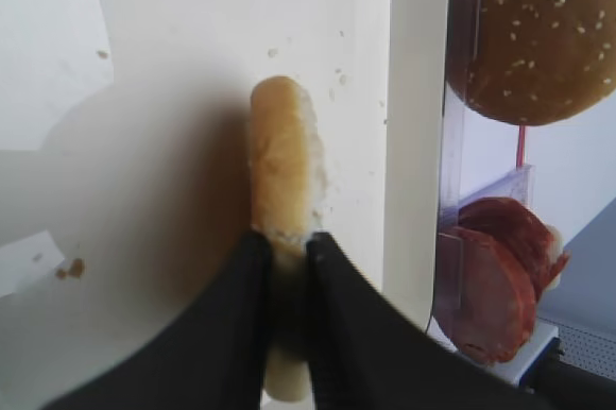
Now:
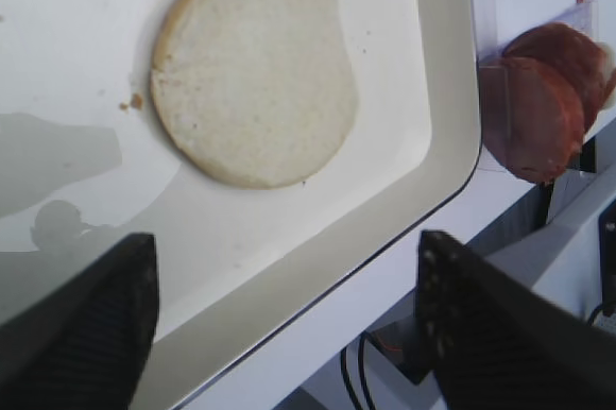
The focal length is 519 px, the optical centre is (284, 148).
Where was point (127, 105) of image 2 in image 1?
[66, 273]
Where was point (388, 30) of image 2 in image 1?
[356, 188]
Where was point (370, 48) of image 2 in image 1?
[337, 206]
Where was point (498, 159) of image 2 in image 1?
[445, 331]
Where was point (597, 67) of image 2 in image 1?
[545, 250]
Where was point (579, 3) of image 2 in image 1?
[519, 168]
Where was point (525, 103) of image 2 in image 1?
[479, 280]
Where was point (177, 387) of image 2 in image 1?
out of view
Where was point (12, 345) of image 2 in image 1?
on the gripper
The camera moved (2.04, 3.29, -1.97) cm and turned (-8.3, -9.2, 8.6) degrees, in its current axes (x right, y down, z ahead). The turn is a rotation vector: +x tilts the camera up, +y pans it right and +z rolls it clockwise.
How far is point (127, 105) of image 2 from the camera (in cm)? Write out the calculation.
Same point in image 1: (66, 273)
Lens distortion: small
With the camera's turn undone = (66, 273) rotated by (8.3, 9.2, -8.6) degrees = (177, 214)
Shift in y = 214 − 105 = 109 px
Pixels from centre = 214 − 148 = 66 px
Depth = (focal length × move down − pixels from centre × move ahead) ÷ shift = (519 × 3.29 − 66 × (-1.97)) ÷ 109 = (1707.51 − (-130.02)) ÷ 109 = 1837.53 ÷ 109 = 16.9 cm
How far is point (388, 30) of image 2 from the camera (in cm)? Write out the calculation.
Same point in image 1: (356, 188)
Lens distortion: small
With the camera's turn undone = (356, 188) rotated by (8.3, 9.2, -8.6) degrees = (443, 95)
Shift in y = 95 − 30 = 65 px
Pixels from centre = 95 − 148 = -53 px
Depth = (focal length × move down − pixels from centre × move ahead) ÷ shift = (519 × 3.29 − (-53) × (-1.97)) ÷ 65 = (1707.51 − 104.41) ÷ 65 = 1603.1 ÷ 65 = 24.7 cm
